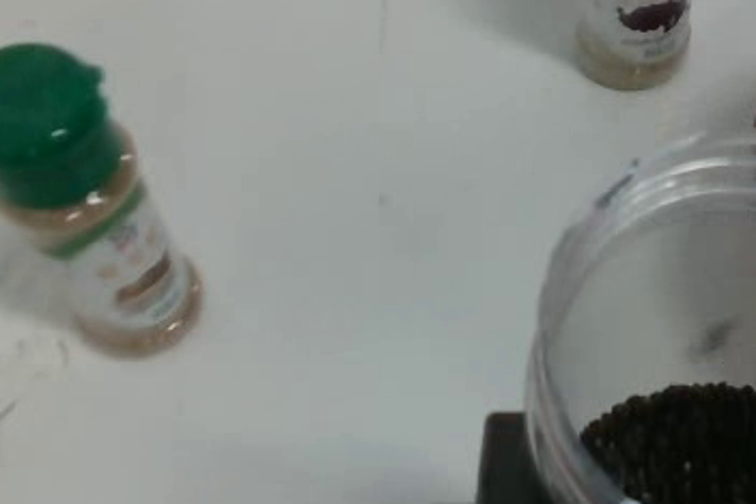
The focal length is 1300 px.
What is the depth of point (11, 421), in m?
0.378
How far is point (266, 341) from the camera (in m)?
0.389
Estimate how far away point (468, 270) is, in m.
0.400
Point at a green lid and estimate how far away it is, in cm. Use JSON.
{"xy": [26, 108], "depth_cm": 30.9}
